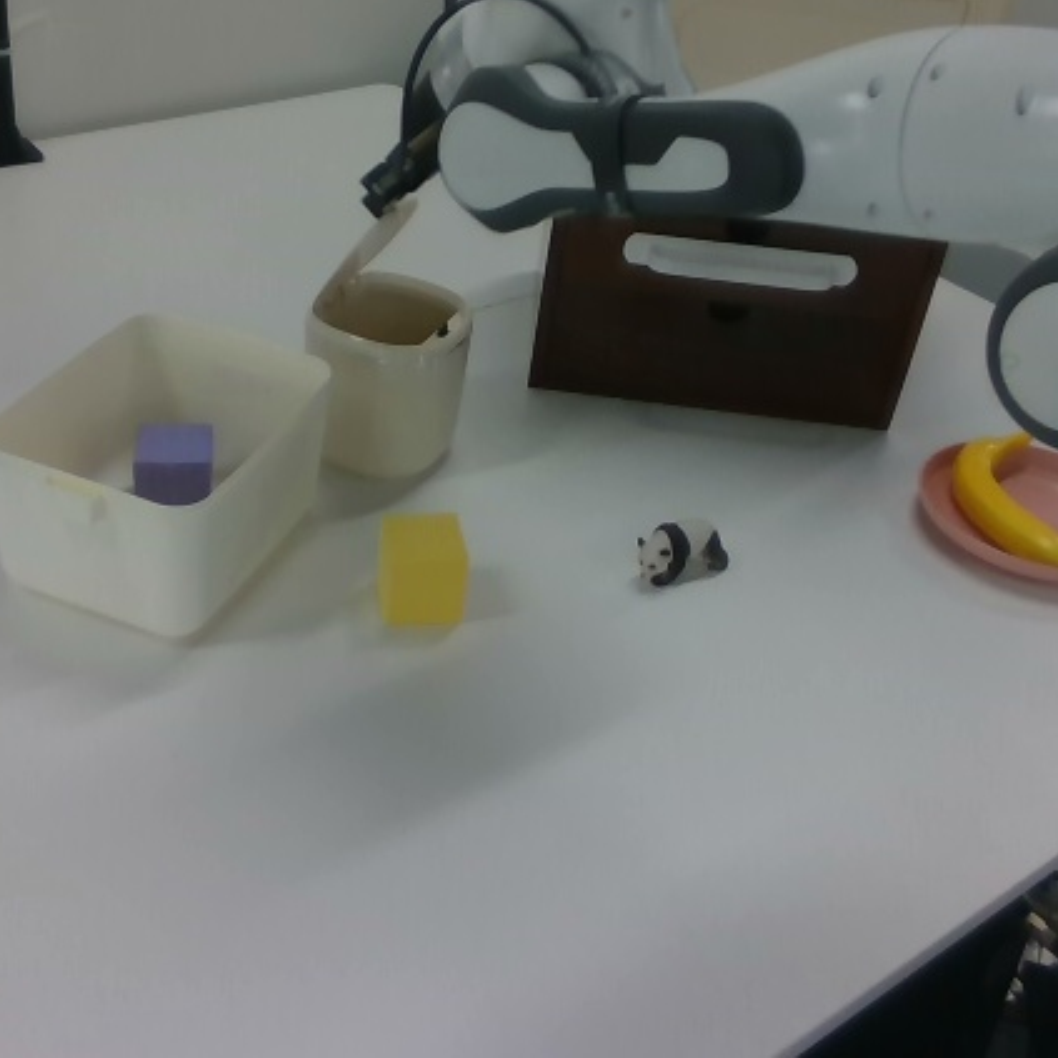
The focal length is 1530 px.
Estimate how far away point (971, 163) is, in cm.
73.4
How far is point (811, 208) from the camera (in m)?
0.807
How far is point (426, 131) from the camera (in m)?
1.098
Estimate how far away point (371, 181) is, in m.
1.131
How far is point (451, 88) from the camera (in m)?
1.049
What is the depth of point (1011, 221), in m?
0.740
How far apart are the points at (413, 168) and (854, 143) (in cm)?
41.8
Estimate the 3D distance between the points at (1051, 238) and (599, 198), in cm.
24.7
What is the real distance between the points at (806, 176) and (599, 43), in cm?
22.1
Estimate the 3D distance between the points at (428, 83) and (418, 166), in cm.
6.6
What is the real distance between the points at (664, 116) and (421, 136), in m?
0.310
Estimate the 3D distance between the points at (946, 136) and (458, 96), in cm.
30.6
